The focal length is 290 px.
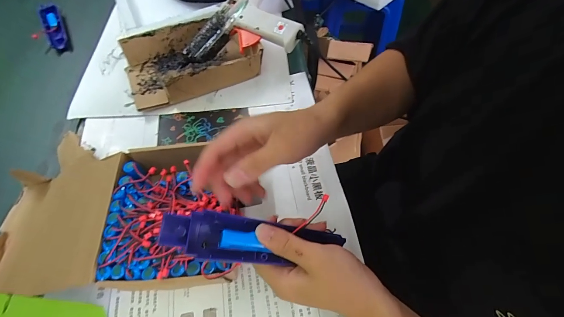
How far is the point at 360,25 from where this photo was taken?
131.6cm

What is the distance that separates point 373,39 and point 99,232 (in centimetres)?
142.9

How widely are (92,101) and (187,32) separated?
0.671ft

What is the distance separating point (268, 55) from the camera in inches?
20.90

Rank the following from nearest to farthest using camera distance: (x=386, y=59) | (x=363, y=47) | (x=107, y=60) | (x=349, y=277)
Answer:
1. (x=349, y=277)
2. (x=386, y=59)
3. (x=107, y=60)
4. (x=363, y=47)

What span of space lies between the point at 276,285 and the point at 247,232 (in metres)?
0.051

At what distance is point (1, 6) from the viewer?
2.196ft

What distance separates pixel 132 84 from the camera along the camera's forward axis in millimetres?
487

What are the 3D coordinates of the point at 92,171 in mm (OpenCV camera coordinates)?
(-244, 17, 369)

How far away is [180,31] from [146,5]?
117mm

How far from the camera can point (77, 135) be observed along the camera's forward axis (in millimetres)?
441

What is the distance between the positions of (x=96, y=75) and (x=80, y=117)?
0.310 ft

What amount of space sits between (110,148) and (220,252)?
0.298 metres

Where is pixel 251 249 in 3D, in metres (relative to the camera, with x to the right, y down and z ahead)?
(-0.027, 0.079, 0.247)

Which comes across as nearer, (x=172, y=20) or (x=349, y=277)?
(x=349, y=277)

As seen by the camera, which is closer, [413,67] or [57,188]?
[413,67]

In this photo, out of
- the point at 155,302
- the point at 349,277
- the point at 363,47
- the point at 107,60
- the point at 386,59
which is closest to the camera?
the point at 349,277

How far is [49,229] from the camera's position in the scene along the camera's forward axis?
0.341 metres

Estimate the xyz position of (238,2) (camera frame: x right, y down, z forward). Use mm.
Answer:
(-73, -261, 477)

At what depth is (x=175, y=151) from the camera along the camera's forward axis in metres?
0.368

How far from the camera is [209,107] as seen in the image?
466 mm

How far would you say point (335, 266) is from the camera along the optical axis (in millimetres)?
235

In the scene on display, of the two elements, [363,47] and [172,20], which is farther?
[363,47]
